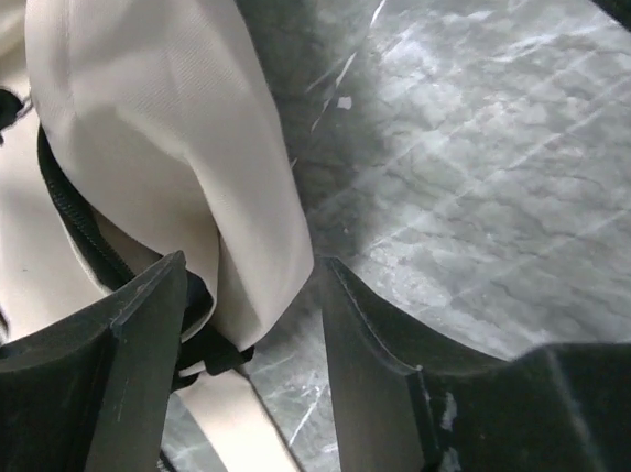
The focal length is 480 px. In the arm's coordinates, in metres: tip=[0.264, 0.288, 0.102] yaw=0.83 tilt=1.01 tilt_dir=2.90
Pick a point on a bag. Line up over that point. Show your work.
Bag: pixel (158, 109)
Going straight down, the gripper lands at: (376, 241)
Error right in the image ≈ -0.037 m
Error up in the image ≈ 0.051 m
Image right, in the arm's axes = (cos(yaw), sin(yaw)) = (cos(0.83), sin(0.83)) = (0.675, 0.738)
Image up, in the arm's axes = (-sin(yaw), cos(yaw)) = (-0.738, 0.675)
Move = error right × image right + error up × image up = -0.037 × (0.675, 0.738) + 0.051 × (-0.738, 0.675) = (-0.063, 0.007) m
Target = tip + move = (0.264, 0.288) + (-0.063, 0.007) = (0.201, 0.295) m
Distance to move = √((-0.063)² + 0.007²) = 0.063 m
Lined up before moving (within 0.02 m)? 0.063 ≥ 0.02, so no
